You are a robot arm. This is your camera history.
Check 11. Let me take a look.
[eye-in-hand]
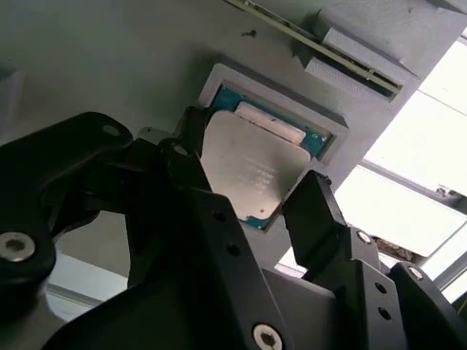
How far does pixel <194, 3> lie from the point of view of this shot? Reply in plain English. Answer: The camera sees pixel <194, 3> at a depth of 13.3 cm.
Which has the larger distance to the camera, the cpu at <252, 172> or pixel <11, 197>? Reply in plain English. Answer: Of the two, the cpu at <252, 172> and pixel <11, 197>, the farther is the cpu at <252, 172>.
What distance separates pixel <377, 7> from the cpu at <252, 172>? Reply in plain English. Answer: A string stretched from pixel <377, 7> to the cpu at <252, 172> would measure 7.5 cm.
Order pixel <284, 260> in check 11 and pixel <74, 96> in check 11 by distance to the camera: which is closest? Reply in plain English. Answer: Between pixel <74, 96> in check 11 and pixel <284, 260> in check 11, the nearer to the camera turns out to be pixel <74, 96> in check 11.
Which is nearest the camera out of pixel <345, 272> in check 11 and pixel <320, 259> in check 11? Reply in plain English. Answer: When pixel <345, 272> in check 11 and pixel <320, 259> in check 11 are compared by distance to the camera, the closer is pixel <345, 272> in check 11.
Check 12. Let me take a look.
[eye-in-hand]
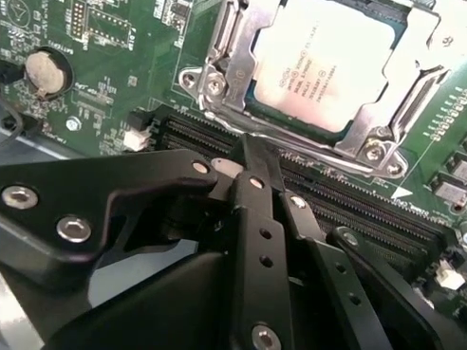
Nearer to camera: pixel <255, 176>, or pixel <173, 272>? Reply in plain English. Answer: Pixel <255, 176> and pixel <173, 272> differ in depth, and the closer of them is pixel <173, 272>.
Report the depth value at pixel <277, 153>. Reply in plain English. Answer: Pixel <277, 153> has a depth from the camera of 16.4 cm.
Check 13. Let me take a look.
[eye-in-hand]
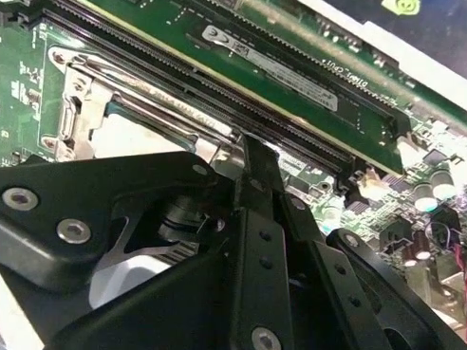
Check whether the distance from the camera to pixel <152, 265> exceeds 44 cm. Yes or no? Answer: no
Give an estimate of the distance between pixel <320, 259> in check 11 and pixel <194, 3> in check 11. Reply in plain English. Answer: In the real scene, pixel <320, 259> in check 11 and pixel <194, 3> in check 11 are separated by 9.9 cm, point to point.
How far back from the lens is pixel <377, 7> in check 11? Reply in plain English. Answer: From where the picture was taken, pixel <377, 7> in check 11 is about 13.2 cm away.
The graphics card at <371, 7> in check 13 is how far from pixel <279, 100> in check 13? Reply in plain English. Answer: As the crow flies, pixel <279, 100> in check 13 to the graphics card at <371, 7> in check 13 is 6.0 cm.
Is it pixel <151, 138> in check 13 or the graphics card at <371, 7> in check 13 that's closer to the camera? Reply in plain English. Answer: Of pixel <151, 138> in check 13 and the graphics card at <371, 7> in check 13, the one in front from the camera's view is the graphics card at <371, 7> in check 13.
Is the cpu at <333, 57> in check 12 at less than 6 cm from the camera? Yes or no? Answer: no
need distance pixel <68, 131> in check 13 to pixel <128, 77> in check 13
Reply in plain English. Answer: The 3D distance between pixel <68, 131> in check 13 and pixel <128, 77> in check 13 comes to 4.7 cm.
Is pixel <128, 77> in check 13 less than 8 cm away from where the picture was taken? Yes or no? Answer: no
